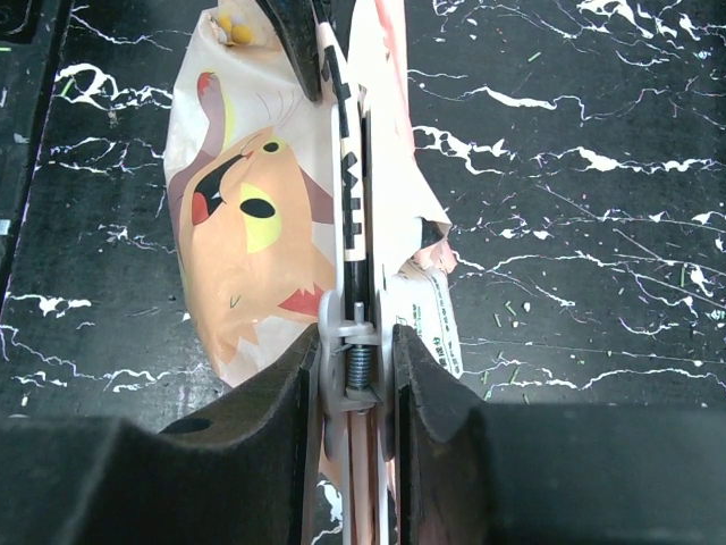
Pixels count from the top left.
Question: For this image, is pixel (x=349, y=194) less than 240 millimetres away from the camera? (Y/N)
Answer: Y

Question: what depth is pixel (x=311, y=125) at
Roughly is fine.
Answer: 176 millimetres

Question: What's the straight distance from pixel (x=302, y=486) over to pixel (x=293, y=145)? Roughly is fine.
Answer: 118 millimetres

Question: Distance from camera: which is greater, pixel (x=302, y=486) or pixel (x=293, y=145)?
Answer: pixel (x=293, y=145)

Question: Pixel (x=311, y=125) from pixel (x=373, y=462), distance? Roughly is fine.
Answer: 115 millimetres

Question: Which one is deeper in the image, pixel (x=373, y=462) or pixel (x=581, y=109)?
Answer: pixel (x=581, y=109)

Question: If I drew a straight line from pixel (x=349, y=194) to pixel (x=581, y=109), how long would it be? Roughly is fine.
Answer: 264 millimetres

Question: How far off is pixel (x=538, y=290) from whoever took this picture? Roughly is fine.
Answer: 299 millimetres

